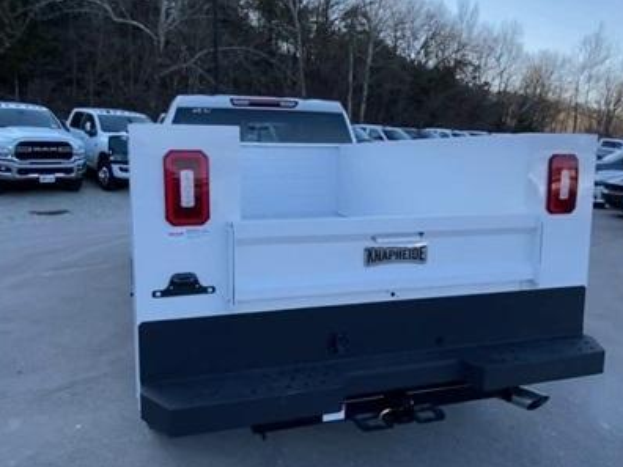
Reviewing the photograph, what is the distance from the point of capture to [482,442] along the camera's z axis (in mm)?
3592

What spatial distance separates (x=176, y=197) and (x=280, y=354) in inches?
34.2

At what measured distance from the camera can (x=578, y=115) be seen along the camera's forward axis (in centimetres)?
6579

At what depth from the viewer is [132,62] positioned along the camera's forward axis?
32.3 m

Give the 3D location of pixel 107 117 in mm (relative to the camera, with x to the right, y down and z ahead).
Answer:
(-5955, -3396, 18330)

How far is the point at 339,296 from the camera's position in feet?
9.57

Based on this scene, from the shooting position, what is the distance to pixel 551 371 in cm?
300

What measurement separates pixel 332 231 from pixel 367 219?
0.20 metres

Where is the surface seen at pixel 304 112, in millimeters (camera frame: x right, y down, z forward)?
(-59, -1201, 6027)

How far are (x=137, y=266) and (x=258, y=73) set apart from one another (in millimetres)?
33824

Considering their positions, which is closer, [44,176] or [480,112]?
[44,176]

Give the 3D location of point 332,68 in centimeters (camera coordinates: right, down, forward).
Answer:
(140, -1024, 3765)

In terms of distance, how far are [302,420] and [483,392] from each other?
0.97 m

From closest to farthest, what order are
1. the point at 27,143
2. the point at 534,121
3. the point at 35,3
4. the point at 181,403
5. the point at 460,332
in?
the point at 181,403 → the point at 460,332 → the point at 27,143 → the point at 35,3 → the point at 534,121

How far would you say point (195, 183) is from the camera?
8.77 ft

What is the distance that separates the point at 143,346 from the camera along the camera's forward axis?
8.67 ft

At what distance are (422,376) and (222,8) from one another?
34.6 m

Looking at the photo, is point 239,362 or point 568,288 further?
point 568,288

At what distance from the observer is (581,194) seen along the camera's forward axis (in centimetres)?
324

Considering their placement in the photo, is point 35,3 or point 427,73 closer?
point 35,3

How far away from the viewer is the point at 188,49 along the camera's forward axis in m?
32.8

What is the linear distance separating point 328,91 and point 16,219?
88.3 ft

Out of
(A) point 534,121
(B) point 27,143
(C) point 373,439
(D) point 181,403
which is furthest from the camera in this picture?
(A) point 534,121
